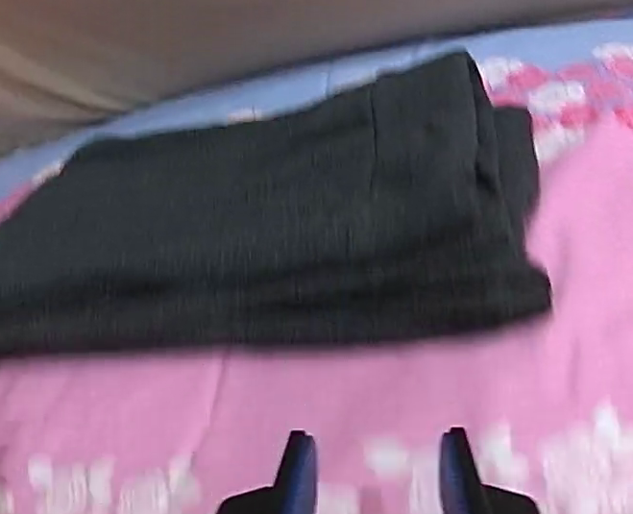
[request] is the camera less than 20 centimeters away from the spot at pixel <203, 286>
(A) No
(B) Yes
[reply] (A) No
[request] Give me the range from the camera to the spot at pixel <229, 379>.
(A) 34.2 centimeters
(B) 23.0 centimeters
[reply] (B) 23.0 centimeters
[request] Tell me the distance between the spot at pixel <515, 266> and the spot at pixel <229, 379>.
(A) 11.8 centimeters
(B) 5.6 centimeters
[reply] (A) 11.8 centimeters
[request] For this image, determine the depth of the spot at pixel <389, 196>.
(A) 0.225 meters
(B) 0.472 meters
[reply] (A) 0.225 meters
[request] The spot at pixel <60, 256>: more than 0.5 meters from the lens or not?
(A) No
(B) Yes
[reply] (A) No
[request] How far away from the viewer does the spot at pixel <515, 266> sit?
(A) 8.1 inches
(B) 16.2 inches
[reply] (A) 8.1 inches
